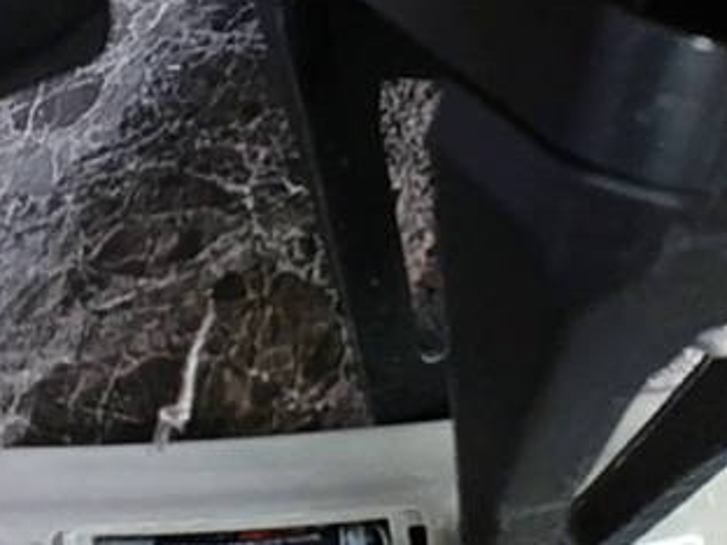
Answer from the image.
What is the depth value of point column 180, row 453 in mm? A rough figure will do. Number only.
121

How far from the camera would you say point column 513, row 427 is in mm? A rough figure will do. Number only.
62

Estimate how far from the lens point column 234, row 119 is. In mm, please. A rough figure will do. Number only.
150

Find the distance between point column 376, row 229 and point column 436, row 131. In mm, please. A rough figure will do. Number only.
56

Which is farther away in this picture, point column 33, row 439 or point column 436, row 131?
point column 33, row 439

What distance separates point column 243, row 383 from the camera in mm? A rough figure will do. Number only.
139

